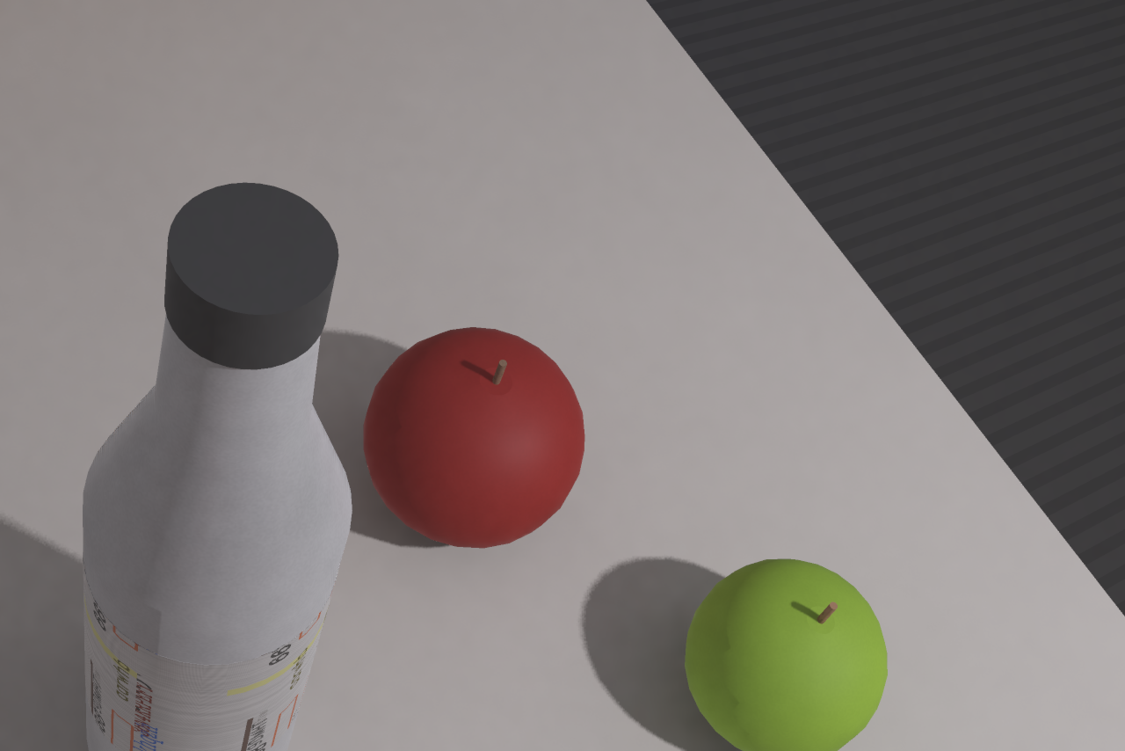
For this image, determine the depth of the point at (200, 744).
roughly 38.2 centimeters
If I'm looking through this camera, how far away is the bottle at (219, 492)?
roughly 30.2 centimeters
Compare the depth of the point at (506, 476) and the point at (820, 74); which is closer to the camera?
the point at (506, 476)
Please identify which of the point at (732, 692) and the point at (726, 516) is nearest the camera.
the point at (732, 692)
What's the depth of the point at (334, 427) in this frame?
roughly 52.1 centimeters
What's the camera depth reading for the point at (1005, 396)?
roughly 171.4 centimeters
